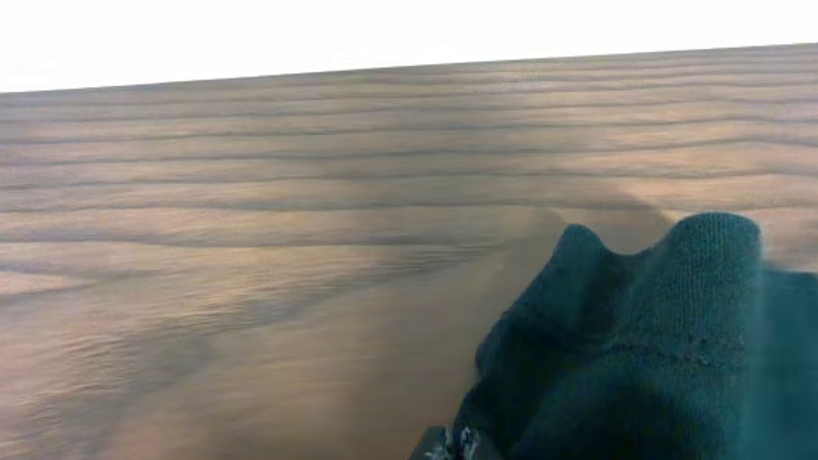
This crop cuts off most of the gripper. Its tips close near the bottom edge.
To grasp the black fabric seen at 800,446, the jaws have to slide right.
